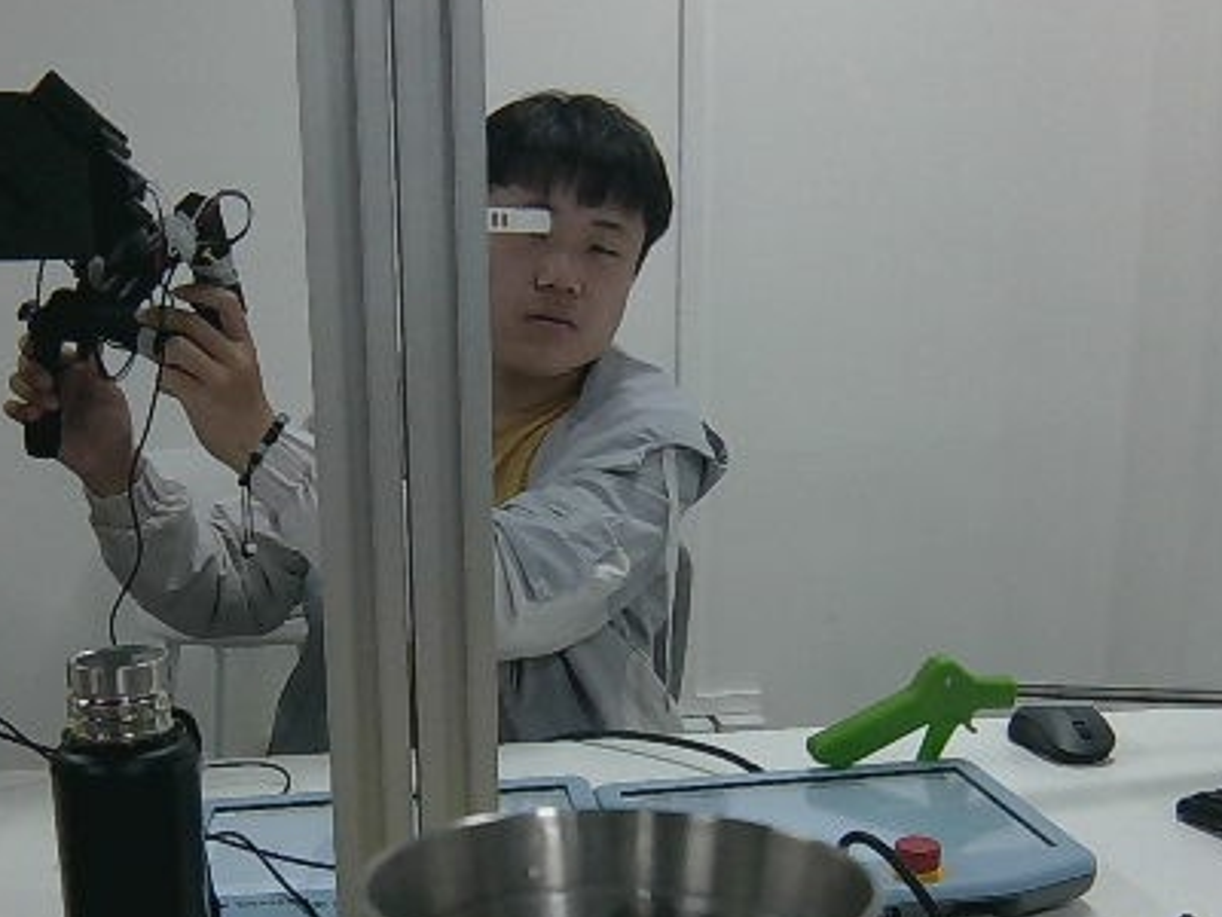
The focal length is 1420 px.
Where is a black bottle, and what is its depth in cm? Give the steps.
Position in the image: (126, 759)
Opposite edges: (59, 846), (202, 837)
Size in pixels = sqrt((202 - 59)^2 + (846 - 837)^2) = 143 px
Physical size: about 6.8 cm
Distance = focal length * physical size / size in pixels = 1420 * 6.8 / 143 = 67.5 cm
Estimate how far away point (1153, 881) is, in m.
0.948
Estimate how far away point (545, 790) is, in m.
1.052
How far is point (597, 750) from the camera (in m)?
1.208
